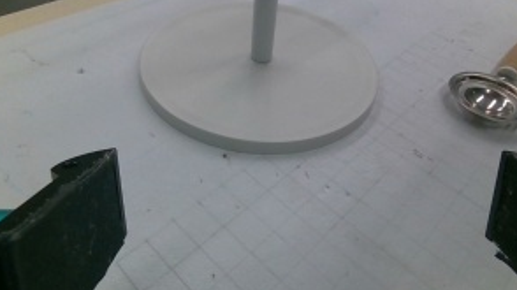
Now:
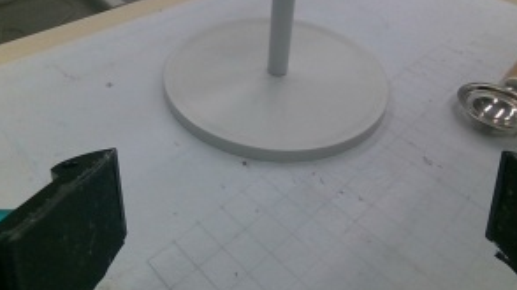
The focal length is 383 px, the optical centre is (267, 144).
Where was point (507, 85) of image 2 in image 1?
[499, 74]
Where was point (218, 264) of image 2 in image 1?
[194, 265]
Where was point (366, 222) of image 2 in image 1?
[353, 218]
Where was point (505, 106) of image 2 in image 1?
[498, 97]
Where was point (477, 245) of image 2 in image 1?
[470, 242]
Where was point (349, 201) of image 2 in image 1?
[335, 196]
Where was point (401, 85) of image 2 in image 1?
[391, 74]
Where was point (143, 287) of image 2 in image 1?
out of view
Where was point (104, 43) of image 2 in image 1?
[77, 26]
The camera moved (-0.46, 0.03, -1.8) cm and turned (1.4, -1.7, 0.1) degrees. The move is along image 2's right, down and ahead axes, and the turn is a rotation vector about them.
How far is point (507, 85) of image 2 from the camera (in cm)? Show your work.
Same point in image 1: (499, 74)
Lens distortion: small
Without the rotation = (499, 74) rotated by (-1.4, 1.7, -0.1) degrees = (514, 82)
Shift in x = 514 − 507 = 7 px, too small to triangulate
Depth by eye ≈ 36.6 cm
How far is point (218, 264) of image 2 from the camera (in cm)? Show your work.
Same point in image 1: (194, 265)
Lens distortion: small
Without the rotation = (194, 265) rotated by (-1.4, 1.7, -0.1) degrees = (205, 275)
Shift in x = 205 − 218 = -13 px
Pixels from centre = 205 − 267 = -62 px
Depth = (focal length × move right − pixels from centre × move ahead) / shift = (383 × (-0.46) − (-62) × (-1.8)) / (-13) = (-176.18 − 111.6) / (-13) = -287.78 / (-13) = 22.1 cm
